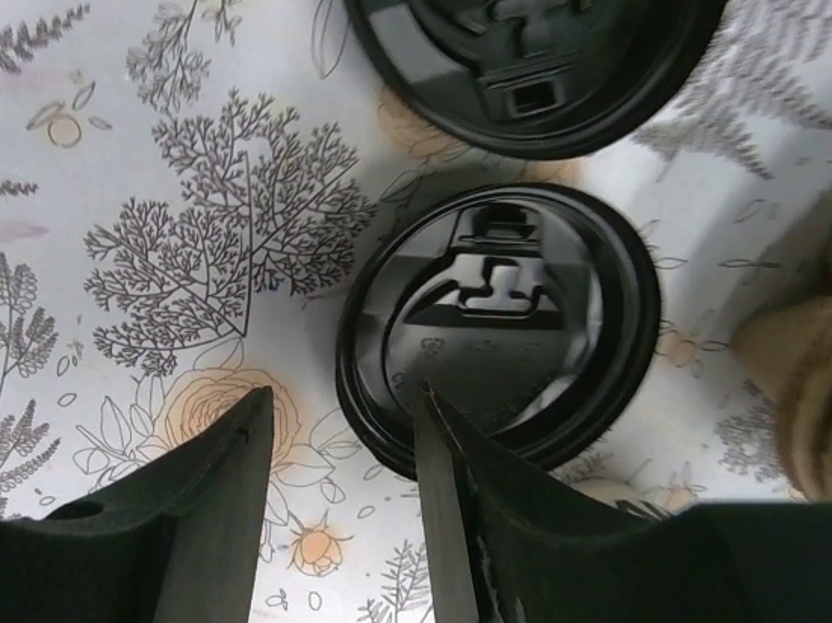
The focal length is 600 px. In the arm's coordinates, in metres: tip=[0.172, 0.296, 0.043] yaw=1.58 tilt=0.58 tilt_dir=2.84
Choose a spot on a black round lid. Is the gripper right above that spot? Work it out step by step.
Black round lid: at (534, 55)
Going straight down, the gripper lands at: (327, 363)
Gap right in the image ≈ 0.049 m
Gap up in the image ≈ 0.082 m
Image right, in the arm's axes = (cos(yaw), sin(yaw)) = (cos(1.58), sin(1.58)) = (-0.009, 1.000)
Image up, in the arm's axes = (-sin(yaw), cos(yaw)) = (-1.000, -0.009)
Move = gap right × image right + gap up × image up = 0.049 × (-0.009, 1.000) + 0.082 × (-1.000, -0.009) = (-0.082, 0.048) m
New position = tip + move = (0.172, 0.296) + (-0.082, 0.048) = (0.090, 0.344) m
Distance to move = √((-0.082)² + 0.048²) = 0.095 m
Lined up (within 0.02 m)? 0.095 ≥ 0.02, so no
